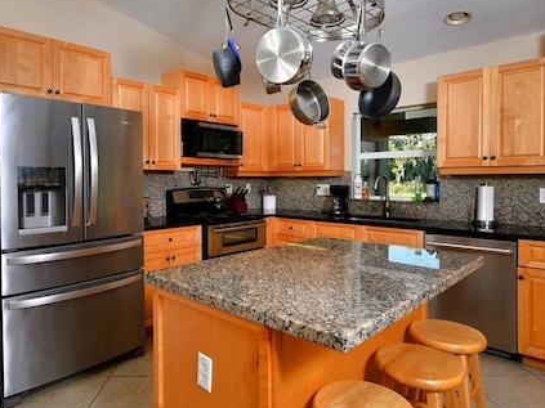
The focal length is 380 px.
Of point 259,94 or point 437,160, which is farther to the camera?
point 259,94

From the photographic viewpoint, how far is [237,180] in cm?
449

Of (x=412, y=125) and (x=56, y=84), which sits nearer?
(x=56, y=84)

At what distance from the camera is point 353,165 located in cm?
412

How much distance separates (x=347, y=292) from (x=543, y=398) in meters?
1.95

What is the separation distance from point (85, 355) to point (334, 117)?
310cm

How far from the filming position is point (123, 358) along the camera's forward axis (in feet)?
8.77

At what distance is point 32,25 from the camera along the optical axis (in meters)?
2.74

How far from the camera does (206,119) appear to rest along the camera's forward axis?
362cm

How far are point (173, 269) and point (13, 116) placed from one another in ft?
4.50

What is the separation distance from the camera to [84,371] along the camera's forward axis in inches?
96.2

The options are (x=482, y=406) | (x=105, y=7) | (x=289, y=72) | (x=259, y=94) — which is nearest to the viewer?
(x=289, y=72)

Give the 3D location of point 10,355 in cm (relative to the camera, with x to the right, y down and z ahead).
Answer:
(-148, 85, 205)

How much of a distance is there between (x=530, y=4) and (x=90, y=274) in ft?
11.2

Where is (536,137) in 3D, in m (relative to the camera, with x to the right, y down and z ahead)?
(1.86, -0.49, 2.83)

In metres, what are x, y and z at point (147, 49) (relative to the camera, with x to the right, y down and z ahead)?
(-1.24, -1.52, 3.52)

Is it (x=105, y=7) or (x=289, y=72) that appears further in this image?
(x=105, y=7)

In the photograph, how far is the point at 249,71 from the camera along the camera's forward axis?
13.7ft

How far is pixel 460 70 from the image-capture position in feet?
10.9

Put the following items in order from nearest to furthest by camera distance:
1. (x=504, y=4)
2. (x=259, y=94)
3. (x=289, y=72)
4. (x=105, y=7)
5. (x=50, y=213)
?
(x=289, y=72) < (x=50, y=213) < (x=504, y=4) < (x=105, y=7) < (x=259, y=94)

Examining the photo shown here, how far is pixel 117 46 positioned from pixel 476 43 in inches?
122

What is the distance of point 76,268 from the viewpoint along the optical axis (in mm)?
2292

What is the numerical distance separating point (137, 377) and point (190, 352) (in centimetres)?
141
